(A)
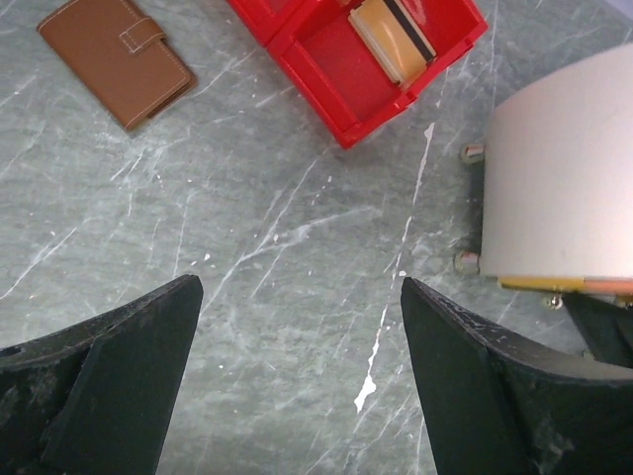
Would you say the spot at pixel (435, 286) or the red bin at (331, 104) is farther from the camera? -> the spot at pixel (435, 286)
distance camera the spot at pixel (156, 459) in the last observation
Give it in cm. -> around 11.3 cm
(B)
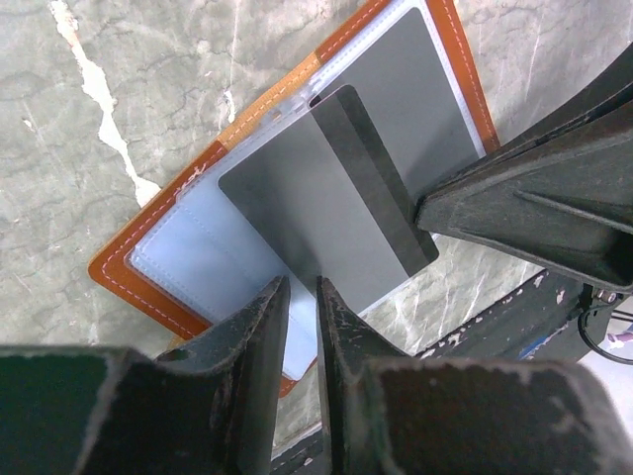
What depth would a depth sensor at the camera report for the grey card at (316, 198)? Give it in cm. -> around 14.3 cm
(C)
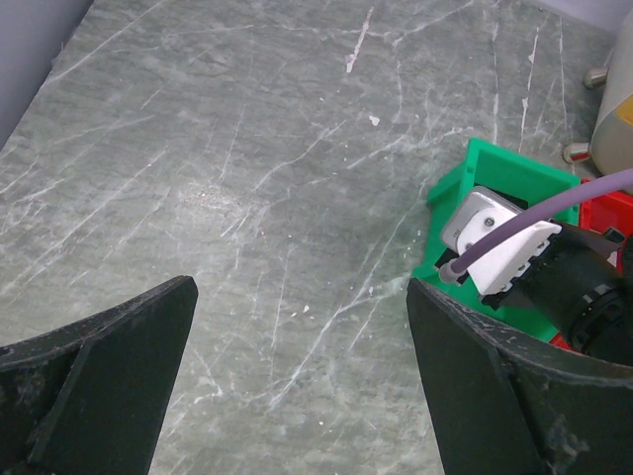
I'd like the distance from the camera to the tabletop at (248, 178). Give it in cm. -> around 38.9 cm
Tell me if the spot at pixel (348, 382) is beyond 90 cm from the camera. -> nope
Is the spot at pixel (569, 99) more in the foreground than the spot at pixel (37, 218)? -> nope
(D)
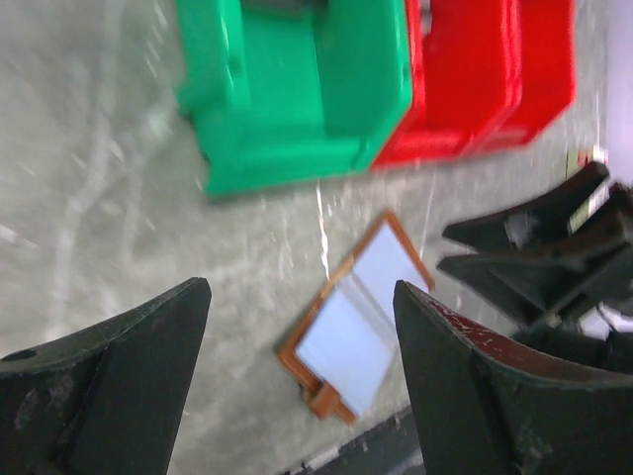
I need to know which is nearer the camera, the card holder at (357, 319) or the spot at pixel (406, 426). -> the spot at pixel (406, 426)
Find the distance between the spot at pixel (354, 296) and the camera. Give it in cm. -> around 31.4 cm
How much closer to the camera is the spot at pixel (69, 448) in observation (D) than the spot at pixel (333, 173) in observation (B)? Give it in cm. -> 7.9 cm
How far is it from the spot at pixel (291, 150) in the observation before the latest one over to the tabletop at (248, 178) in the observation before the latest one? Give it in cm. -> around 5.5 cm
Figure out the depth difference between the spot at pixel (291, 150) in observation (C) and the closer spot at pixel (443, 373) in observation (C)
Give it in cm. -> around 29.8 cm
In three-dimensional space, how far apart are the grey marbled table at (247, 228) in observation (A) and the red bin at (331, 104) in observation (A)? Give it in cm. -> around 14.0 cm
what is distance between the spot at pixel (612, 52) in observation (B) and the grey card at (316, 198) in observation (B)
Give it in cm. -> around 21.5 cm
